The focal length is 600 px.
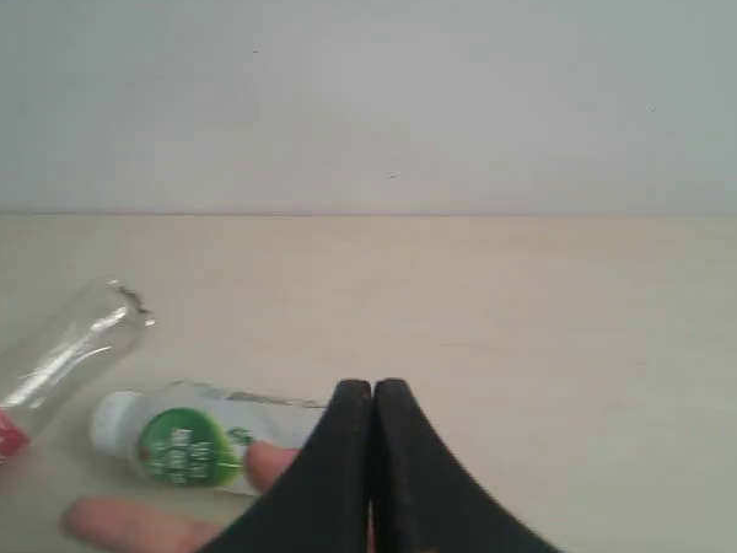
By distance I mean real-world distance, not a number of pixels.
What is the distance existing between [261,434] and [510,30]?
310mm

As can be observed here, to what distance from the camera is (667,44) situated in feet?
1.304

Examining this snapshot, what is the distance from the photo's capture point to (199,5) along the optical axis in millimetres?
431

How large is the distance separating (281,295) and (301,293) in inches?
0.67

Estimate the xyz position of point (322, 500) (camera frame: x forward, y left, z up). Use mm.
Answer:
(76, 6, -28)

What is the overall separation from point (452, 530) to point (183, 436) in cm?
32.6

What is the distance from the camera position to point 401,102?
0.470 meters

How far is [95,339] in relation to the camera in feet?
1.536

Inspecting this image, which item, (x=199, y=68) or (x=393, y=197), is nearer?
(x=199, y=68)

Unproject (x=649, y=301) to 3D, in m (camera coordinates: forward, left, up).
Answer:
(0.457, -0.210, -0.019)

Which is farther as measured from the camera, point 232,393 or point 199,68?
point 199,68

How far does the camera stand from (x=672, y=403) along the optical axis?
40.0 centimetres

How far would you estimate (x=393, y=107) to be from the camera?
1.555 feet

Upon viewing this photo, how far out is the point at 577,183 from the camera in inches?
19.68

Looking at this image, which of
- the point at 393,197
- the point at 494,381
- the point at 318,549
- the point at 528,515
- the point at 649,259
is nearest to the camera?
the point at 318,549

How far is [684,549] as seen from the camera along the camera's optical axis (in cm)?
34.3

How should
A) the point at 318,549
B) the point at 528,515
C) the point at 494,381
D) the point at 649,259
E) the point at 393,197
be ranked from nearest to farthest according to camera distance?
the point at 318,549 → the point at 528,515 → the point at 494,381 → the point at 649,259 → the point at 393,197

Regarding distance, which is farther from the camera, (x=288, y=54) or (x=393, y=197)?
(x=393, y=197)

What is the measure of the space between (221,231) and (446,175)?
8.88 inches

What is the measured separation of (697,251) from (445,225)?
0.663 ft

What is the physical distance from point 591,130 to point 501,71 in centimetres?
8.5

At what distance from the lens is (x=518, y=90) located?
0.446 meters

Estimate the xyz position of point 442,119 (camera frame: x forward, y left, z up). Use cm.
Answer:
(47.6, -5.9, 12.4)
